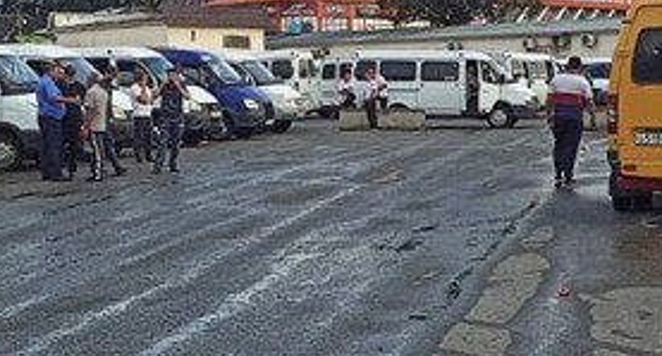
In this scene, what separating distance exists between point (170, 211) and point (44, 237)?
7.30 feet

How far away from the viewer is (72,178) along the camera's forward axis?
60.2ft

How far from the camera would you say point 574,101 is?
1567 cm

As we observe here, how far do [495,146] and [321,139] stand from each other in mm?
4917

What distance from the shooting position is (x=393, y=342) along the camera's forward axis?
725 cm

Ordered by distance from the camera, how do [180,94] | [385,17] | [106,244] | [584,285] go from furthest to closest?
[385,17] > [180,94] > [106,244] > [584,285]

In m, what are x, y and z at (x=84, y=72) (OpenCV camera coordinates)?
(-4.41, -1.88, 22.24)

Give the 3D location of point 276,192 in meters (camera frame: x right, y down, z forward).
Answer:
(-0.70, 0.18, 15.95)

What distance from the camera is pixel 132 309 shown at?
8.31 metres

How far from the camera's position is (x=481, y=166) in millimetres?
19987

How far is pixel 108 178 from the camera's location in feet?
60.7

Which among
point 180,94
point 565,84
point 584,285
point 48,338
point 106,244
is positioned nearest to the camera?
point 48,338

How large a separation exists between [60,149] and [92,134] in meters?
0.53

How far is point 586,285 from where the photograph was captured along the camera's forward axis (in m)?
8.98

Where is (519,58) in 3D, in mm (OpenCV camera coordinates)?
(6009, -3811, 39962)

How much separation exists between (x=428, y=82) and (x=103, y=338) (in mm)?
28061

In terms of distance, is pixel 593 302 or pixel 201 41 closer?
pixel 593 302

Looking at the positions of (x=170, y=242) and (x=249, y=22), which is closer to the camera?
(x=170, y=242)

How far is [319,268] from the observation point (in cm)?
989

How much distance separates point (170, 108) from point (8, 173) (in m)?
2.86

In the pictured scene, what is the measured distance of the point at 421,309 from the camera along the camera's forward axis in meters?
8.20

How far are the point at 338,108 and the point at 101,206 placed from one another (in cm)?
2495

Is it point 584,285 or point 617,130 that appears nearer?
point 584,285
